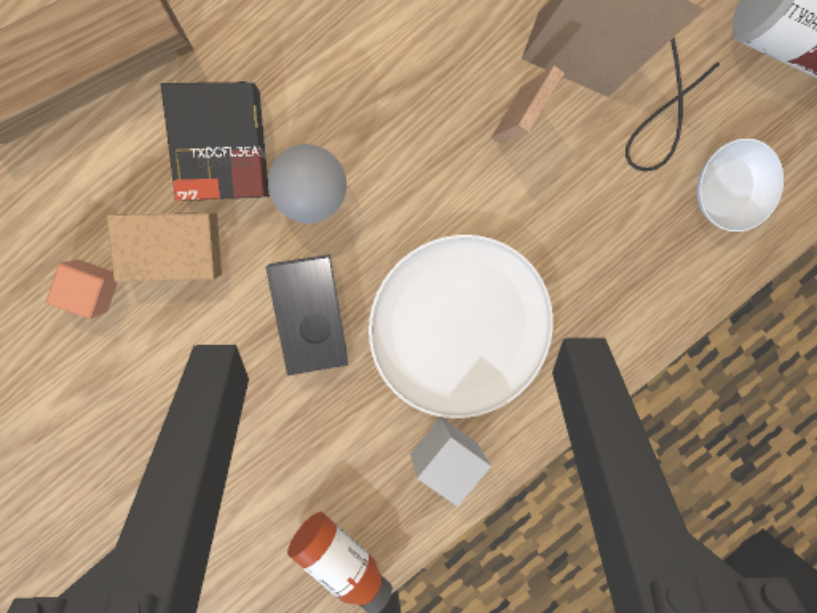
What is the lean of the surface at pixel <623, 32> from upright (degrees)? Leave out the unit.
21
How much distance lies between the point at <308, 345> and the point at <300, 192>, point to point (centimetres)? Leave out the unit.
12.0
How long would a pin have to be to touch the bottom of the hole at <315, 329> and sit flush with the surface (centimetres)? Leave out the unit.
0.9
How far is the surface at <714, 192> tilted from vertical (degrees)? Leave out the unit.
90
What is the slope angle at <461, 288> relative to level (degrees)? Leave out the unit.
0
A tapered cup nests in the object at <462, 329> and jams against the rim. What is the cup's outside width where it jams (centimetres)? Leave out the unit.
15.1
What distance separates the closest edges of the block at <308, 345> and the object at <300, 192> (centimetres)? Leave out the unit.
2.7
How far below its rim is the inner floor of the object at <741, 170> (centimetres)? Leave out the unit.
1.9
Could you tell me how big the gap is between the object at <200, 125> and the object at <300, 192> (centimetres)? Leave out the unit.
0.4
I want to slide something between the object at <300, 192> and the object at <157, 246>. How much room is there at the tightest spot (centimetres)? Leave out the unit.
4.7
